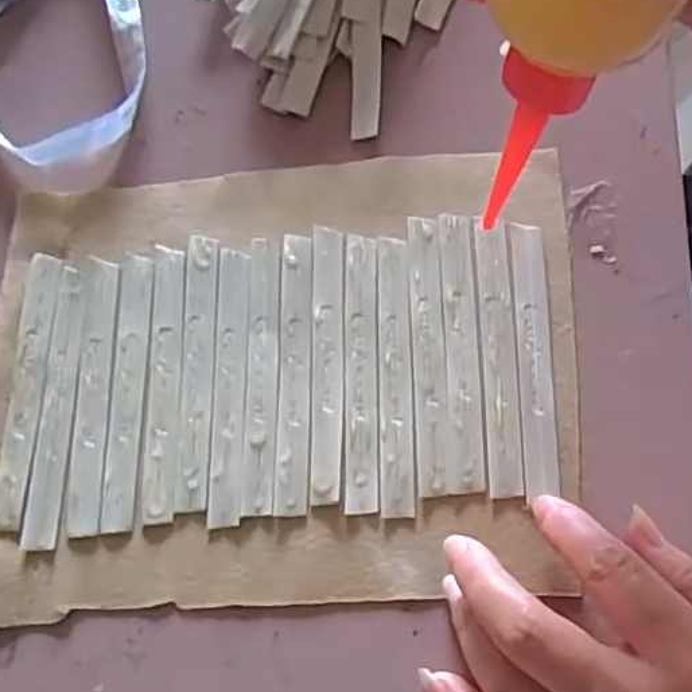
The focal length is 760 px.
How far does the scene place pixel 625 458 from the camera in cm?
28.0

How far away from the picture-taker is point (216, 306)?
0.325m

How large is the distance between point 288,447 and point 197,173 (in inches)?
5.24

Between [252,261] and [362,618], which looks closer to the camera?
[362,618]

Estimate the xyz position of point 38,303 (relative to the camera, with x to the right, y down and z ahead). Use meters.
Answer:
(-0.127, -0.017, 0.337)

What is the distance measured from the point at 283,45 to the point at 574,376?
0.193 m

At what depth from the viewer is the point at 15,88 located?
1.231ft

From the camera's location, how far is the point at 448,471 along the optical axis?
0.286 metres

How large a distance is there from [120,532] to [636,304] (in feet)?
0.730

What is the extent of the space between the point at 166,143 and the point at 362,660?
238 millimetres

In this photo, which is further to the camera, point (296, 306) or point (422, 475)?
point (296, 306)

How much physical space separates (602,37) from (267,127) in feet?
0.550

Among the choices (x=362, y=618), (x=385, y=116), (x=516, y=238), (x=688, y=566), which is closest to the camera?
(x=688, y=566)

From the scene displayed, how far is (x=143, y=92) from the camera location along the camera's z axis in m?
0.365

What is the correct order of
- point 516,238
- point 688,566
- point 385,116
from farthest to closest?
1. point 385,116
2. point 516,238
3. point 688,566

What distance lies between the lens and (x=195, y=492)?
0.990ft

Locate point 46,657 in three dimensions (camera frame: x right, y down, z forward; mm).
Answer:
(-111, 117, 292)

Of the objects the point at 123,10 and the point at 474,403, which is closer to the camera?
the point at 474,403

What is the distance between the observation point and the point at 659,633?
8.35 inches

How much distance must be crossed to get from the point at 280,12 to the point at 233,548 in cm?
23.0

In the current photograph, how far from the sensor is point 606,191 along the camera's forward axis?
31.4 centimetres

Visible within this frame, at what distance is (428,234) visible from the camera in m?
0.319

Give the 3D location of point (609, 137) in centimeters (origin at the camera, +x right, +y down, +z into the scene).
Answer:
(11.3, -8.8, 31.9)
